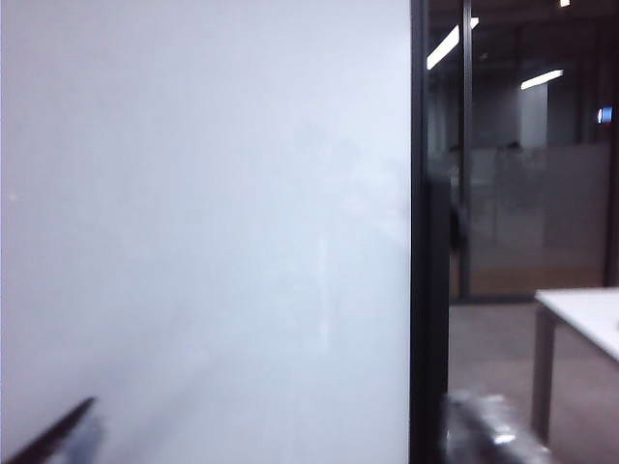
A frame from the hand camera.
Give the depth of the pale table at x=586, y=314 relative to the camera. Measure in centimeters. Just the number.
112.5
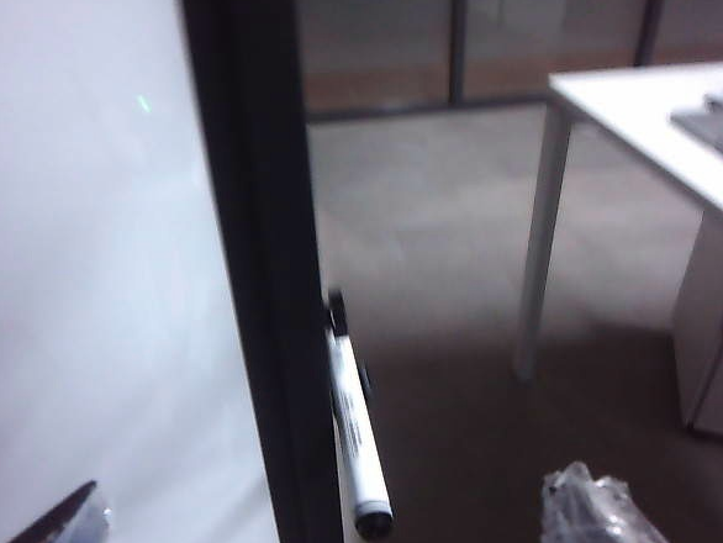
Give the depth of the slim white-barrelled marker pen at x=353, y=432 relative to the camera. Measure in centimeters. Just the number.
25.3
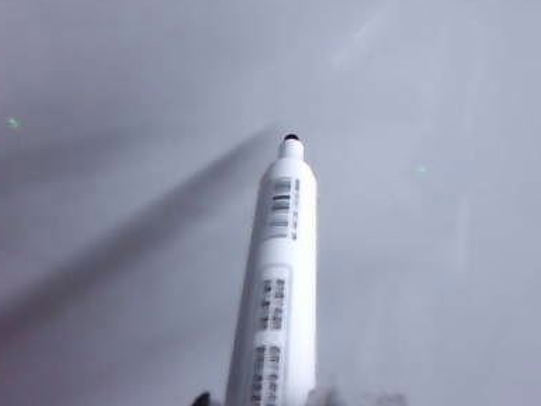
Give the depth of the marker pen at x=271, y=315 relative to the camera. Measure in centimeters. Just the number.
10.8
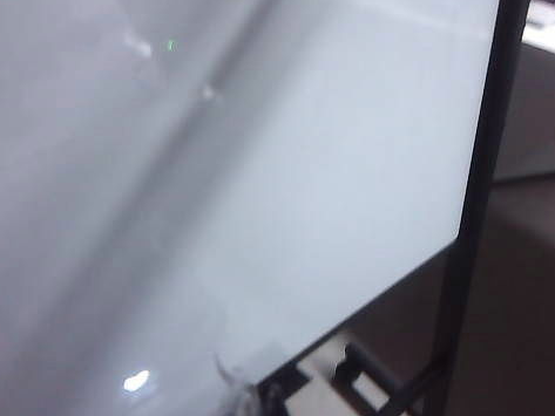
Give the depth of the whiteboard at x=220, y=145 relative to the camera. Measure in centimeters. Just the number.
41.9
